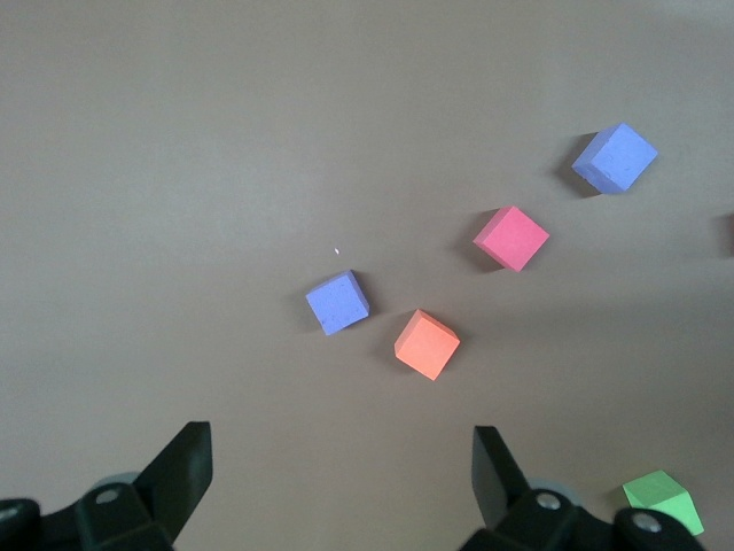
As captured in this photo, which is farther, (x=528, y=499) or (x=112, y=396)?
(x=112, y=396)

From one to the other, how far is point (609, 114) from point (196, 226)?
58.3 cm

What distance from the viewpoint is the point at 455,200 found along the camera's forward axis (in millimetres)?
608

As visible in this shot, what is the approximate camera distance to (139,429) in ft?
2.175

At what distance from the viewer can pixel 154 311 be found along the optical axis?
2.100 feet

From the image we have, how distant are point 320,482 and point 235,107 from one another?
0.553m

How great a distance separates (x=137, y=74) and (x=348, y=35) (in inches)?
11.50

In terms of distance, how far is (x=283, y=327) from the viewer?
2.089ft

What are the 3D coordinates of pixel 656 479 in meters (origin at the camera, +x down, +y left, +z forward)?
(0.284, -0.409, 0.630)

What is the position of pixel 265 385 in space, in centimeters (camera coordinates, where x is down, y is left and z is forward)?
(15.3, 15.3, 64.8)

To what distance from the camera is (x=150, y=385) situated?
65.4 centimetres

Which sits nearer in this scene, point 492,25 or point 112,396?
point 492,25

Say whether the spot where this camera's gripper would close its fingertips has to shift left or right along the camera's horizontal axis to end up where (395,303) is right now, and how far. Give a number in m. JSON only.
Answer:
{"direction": "right", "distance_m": 0.045}

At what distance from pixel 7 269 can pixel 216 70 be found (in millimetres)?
417

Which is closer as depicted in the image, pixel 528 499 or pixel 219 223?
pixel 528 499

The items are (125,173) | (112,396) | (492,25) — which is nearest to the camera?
(492,25)

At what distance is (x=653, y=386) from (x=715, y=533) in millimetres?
246

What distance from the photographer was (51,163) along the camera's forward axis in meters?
0.618

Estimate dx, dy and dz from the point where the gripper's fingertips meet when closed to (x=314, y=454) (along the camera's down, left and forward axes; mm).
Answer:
(195, 73, 495)

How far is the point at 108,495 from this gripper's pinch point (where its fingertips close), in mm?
80

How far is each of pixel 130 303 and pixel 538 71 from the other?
65.1 centimetres

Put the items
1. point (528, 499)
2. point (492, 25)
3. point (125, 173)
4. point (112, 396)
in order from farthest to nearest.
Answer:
point (112, 396), point (125, 173), point (492, 25), point (528, 499)

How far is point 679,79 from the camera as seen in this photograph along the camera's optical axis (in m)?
0.580

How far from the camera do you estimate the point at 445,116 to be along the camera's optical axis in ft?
1.952

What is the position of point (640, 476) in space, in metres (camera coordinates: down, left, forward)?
(0.288, -0.396, 0.647)

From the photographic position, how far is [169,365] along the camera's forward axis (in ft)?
2.130

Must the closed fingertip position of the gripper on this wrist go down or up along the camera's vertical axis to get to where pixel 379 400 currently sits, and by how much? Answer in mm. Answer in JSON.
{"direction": "down", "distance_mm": 111}
